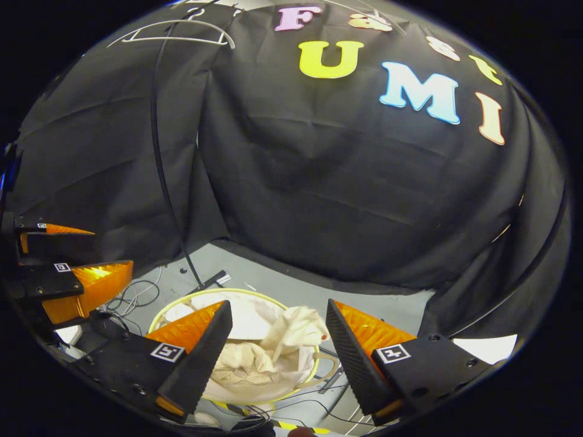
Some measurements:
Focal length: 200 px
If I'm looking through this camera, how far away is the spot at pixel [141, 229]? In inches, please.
30.6 inches or so.
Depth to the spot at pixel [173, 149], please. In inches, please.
Looks like 30.0 inches.
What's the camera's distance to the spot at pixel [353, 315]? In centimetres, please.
The spot at pixel [353, 315] sits about 11.8 centimetres away.
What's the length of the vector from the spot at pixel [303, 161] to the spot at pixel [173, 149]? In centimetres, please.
Roughly 63.0 centimetres.
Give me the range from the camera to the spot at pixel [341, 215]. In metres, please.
Around 0.806 metres.
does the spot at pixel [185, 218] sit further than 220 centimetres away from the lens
no
